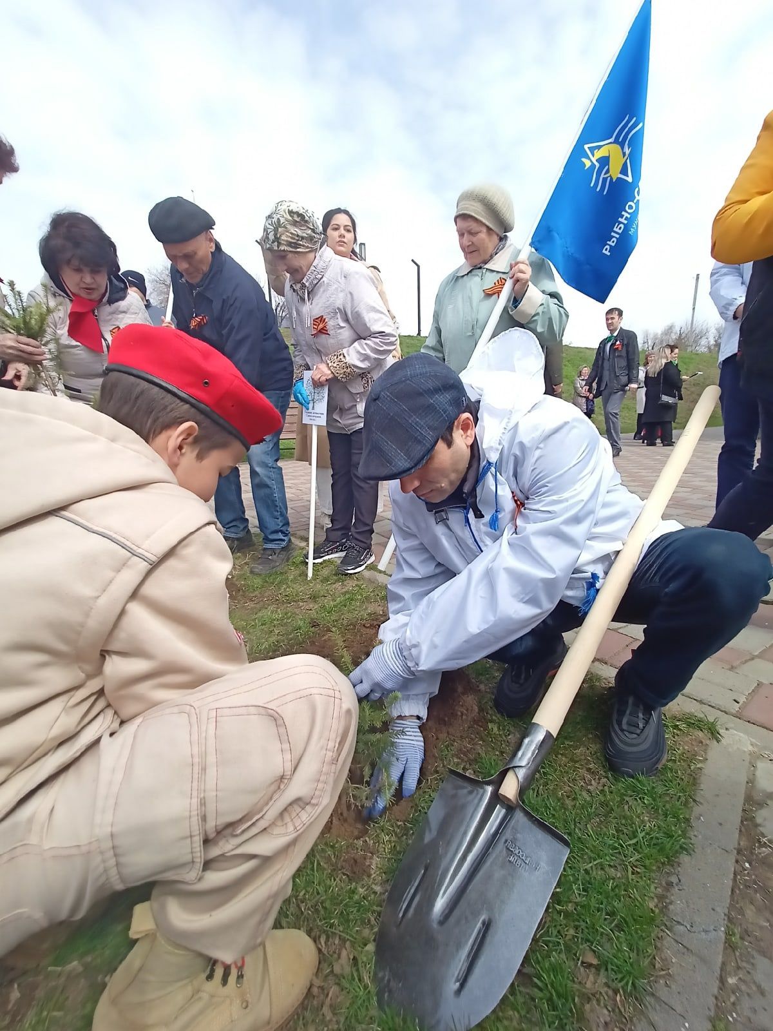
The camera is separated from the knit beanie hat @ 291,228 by 222 cm.
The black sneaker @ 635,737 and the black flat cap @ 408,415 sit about 77 cm from each other.
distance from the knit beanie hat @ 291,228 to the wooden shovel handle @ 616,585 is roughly 164 cm
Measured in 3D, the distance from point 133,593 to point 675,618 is 96 cm.
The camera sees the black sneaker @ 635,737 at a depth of 130 cm.
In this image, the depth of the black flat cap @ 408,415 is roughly 115 cm.
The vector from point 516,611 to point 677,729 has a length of 52 cm.
